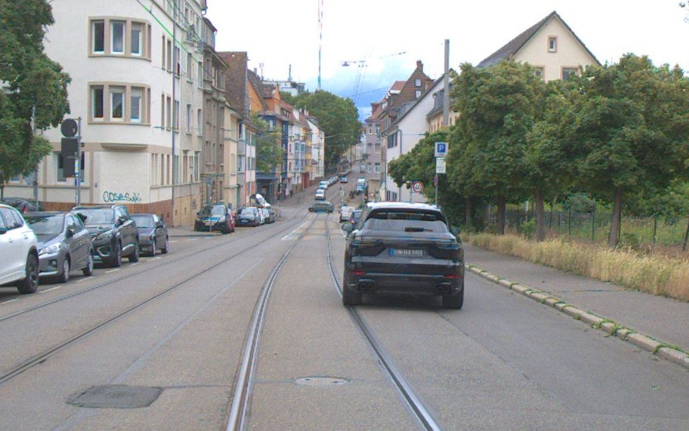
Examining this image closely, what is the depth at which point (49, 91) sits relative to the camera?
28401 mm

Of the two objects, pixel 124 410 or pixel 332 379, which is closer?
pixel 124 410

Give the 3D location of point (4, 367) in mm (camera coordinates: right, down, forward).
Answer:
(-3213, 1367, 9946)

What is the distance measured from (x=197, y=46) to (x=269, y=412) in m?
69.1

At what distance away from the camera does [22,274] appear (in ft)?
61.8

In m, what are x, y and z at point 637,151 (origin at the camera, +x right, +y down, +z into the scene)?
(7.24, -1.49, 25.48)

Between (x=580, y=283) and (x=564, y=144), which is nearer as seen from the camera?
(x=580, y=283)

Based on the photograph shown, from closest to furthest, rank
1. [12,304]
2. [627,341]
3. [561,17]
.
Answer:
[627,341] < [12,304] < [561,17]

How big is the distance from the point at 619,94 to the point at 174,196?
44037 mm

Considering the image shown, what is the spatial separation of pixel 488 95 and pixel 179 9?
129 ft

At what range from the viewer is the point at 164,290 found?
19.1 meters

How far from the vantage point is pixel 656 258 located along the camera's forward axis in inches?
817

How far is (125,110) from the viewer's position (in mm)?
55323

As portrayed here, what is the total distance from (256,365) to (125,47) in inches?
1835

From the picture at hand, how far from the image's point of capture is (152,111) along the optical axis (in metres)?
57.5

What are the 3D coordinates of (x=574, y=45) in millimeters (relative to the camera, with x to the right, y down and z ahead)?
(15040, -10593, 67476)

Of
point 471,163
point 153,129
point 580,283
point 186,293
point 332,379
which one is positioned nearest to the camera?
point 332,379

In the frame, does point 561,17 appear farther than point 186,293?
Yes

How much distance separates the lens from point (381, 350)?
11.7 meters

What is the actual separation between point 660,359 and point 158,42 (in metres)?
50.1

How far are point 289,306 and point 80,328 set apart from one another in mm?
4294

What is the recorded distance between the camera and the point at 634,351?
12699 mm

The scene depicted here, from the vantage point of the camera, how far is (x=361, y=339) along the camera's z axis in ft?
41.1
